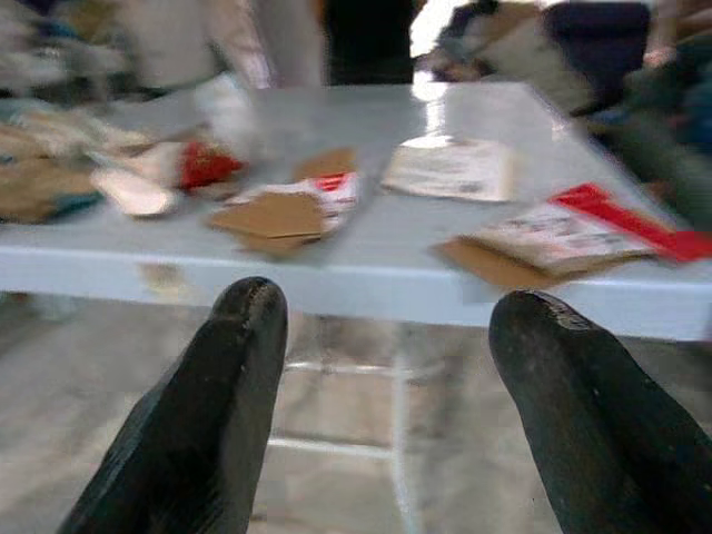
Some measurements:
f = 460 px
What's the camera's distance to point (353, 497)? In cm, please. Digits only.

90.1

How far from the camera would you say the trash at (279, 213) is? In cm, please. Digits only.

35.7

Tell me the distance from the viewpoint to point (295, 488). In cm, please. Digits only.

91.9

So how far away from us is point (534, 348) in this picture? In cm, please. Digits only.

8.5

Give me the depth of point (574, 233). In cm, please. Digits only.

32.1

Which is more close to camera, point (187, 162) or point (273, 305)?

point (273, 305)

